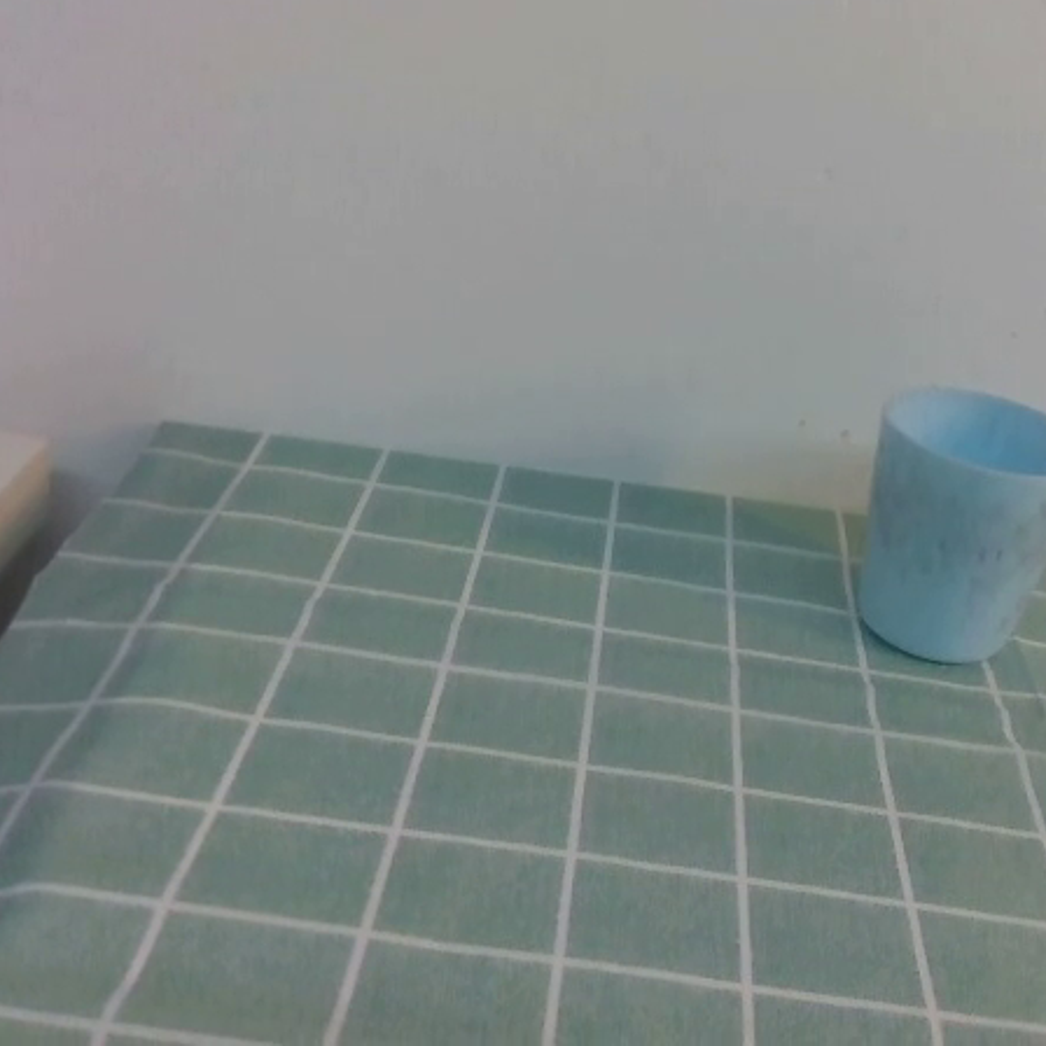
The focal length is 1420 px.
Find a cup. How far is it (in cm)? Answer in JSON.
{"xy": [979, 475], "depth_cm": 48.5}
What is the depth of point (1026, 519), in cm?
49.4
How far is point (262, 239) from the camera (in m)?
0.56
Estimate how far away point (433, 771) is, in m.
0.42
